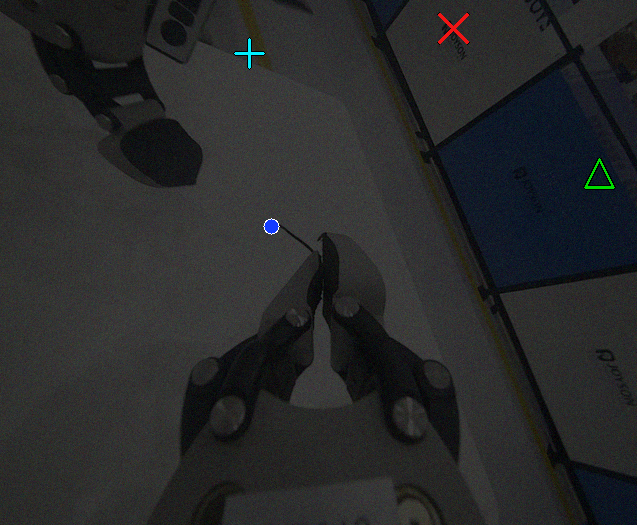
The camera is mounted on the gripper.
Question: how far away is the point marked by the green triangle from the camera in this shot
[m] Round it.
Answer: 1.4

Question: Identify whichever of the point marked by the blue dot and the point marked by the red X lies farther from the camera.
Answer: point marked by the red X

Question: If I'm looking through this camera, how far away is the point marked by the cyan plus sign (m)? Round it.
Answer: 1.3

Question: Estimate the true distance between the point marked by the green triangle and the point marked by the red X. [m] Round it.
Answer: 1.6

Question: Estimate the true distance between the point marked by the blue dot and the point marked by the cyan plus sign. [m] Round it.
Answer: 1.6

